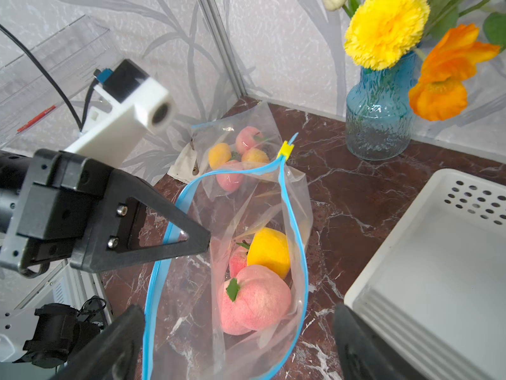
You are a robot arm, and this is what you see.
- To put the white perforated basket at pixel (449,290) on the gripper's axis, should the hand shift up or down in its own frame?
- down
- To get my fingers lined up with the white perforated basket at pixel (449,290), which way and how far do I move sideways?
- 30.6 cm right
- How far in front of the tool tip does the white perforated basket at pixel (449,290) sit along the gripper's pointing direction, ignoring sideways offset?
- approximately 15.5 cm
